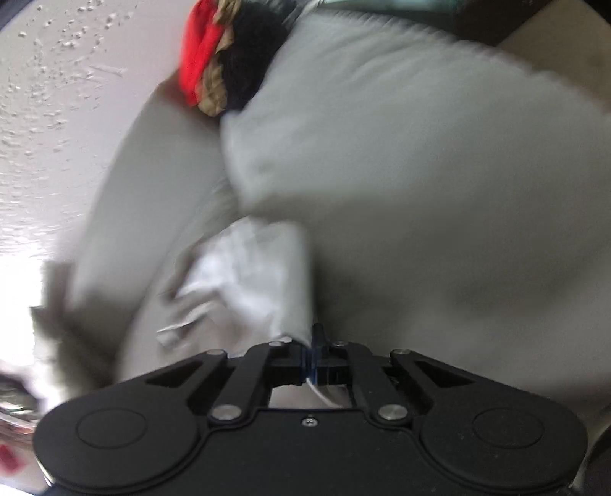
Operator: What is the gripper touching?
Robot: It appears to be gripping a crumpled, whitish piece of cloth.
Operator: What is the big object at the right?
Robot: It is a large grey cushion.
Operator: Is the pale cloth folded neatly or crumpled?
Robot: Crumpled
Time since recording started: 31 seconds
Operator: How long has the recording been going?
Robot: 31 seconds
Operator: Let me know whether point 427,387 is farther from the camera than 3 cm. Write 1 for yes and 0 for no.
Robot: 1
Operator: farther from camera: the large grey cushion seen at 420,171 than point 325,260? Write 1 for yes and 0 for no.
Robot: 0
